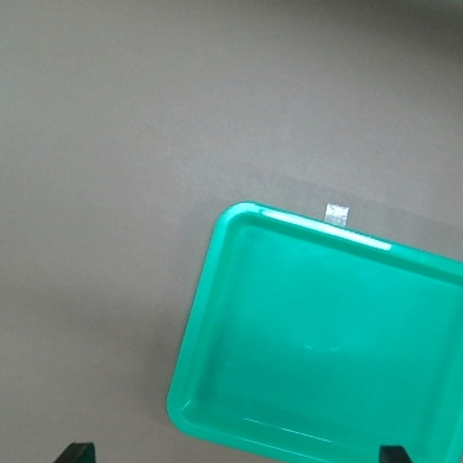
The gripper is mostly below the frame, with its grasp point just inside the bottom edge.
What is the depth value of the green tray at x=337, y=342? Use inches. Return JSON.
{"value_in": 21.7}
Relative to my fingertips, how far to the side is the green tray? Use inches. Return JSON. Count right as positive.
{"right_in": 3.5}
